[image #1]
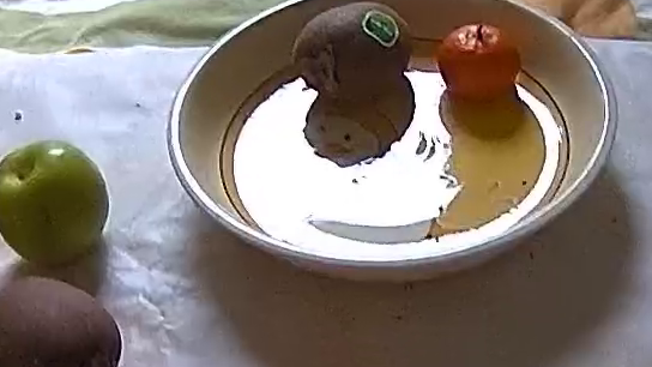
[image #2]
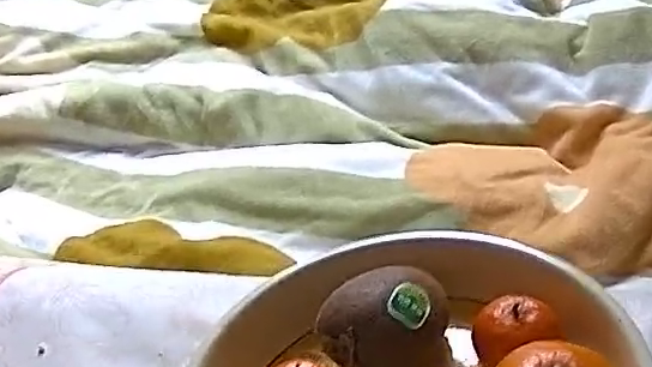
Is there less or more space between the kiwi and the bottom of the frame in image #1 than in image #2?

more

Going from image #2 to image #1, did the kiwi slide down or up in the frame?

up

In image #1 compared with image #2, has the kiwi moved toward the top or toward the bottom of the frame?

toward the top

